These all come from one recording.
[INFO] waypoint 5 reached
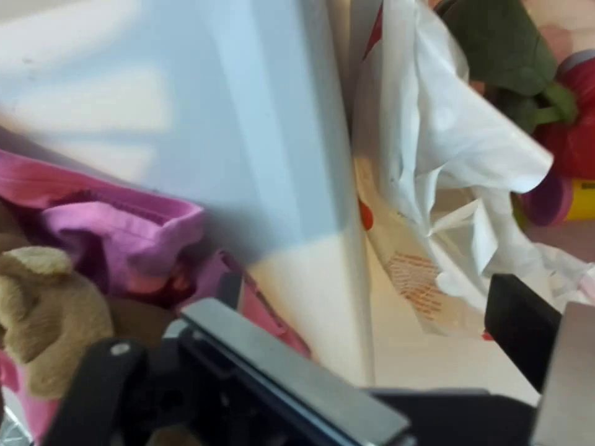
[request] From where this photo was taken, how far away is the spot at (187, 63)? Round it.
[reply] 0.20 meters
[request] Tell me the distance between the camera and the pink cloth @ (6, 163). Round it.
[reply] 0.21 meters
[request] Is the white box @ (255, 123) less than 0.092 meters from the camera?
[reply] No
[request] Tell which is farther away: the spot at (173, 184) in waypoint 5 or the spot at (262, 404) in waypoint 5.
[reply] The spot at (173, 184) in waypoint 5
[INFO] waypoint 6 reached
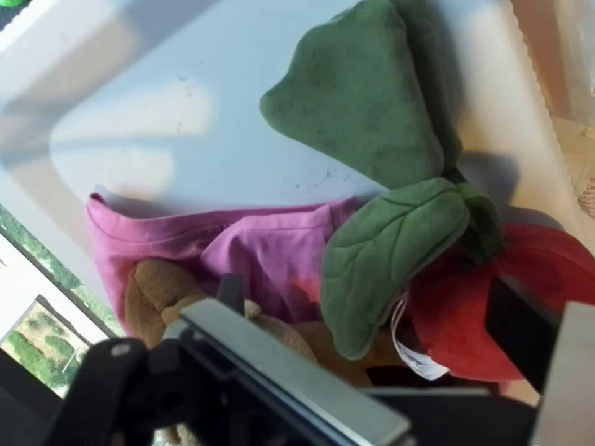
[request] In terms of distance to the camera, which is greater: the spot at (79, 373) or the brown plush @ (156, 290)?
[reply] The brown plush @ (156, 290)
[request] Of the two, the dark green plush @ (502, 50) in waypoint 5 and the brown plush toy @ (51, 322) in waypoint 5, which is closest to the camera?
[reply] The brown plush toy
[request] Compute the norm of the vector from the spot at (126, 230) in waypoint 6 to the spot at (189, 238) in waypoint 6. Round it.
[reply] 0.03 meters
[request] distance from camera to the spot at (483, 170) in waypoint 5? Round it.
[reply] 0.24 meters
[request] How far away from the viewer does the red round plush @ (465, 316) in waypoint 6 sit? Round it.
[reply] 0.19 meters
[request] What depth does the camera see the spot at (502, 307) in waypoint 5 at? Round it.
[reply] 0.16 meters
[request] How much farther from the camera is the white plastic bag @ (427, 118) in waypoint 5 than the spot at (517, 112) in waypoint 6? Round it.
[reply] 0.04 meters
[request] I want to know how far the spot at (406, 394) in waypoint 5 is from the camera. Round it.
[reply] 0.09 meters
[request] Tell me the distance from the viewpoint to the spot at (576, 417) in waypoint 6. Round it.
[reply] 0.08 meters
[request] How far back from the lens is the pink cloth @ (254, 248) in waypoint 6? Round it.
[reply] 0.24 meters
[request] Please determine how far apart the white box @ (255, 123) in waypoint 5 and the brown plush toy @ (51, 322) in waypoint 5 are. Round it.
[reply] 0.12 meters
